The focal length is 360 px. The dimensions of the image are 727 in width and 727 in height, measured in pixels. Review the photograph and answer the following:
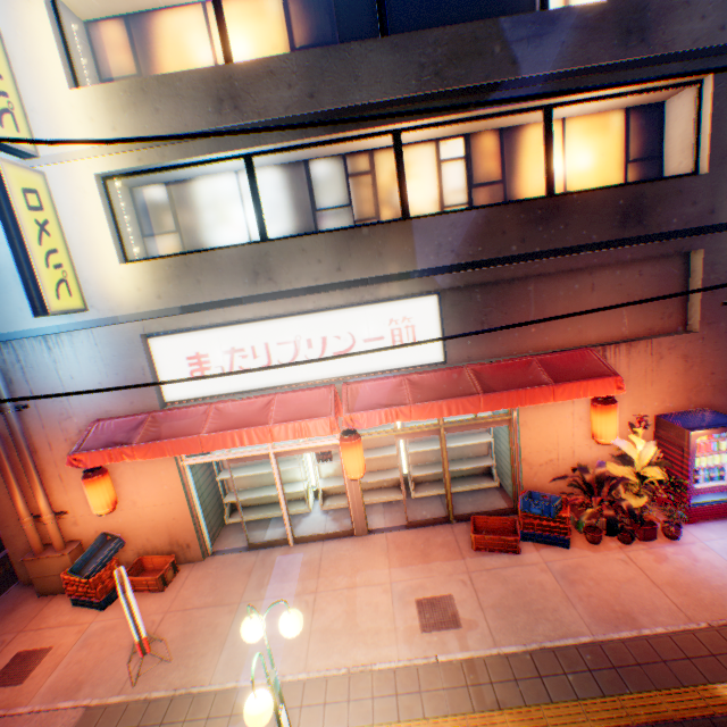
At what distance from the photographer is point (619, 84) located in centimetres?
286

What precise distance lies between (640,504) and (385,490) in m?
5.66

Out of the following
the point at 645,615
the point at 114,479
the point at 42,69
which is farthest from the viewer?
the point at 114,479

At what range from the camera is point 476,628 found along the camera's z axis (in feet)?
19.5

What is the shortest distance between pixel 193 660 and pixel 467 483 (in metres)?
6.96

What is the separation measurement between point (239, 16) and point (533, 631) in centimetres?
1216

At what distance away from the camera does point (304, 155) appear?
7.31m

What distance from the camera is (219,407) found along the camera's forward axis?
742 cm

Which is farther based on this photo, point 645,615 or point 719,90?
point 719,90

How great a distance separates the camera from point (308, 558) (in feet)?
26.5

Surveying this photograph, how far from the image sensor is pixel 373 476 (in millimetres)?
9789

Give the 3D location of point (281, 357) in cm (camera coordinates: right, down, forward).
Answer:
(-174, -13, 770)

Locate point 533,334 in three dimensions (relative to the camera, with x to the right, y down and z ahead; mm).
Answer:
(3595, -613, 7695)

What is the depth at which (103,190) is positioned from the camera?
6883 millimetres

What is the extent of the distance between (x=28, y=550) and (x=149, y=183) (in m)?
8.76

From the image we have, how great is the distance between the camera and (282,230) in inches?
311

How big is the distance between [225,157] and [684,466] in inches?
422

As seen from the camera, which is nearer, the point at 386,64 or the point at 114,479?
the point at 386,64

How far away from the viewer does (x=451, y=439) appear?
9.73 meters

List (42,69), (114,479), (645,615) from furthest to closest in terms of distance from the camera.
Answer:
(114,479) > (42,69) > (645,615)

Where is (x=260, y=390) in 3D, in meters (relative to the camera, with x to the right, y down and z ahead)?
(-2.22, 0.58, 7.86)

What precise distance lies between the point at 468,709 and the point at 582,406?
5729 millimetres

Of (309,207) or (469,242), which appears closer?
(469,242)
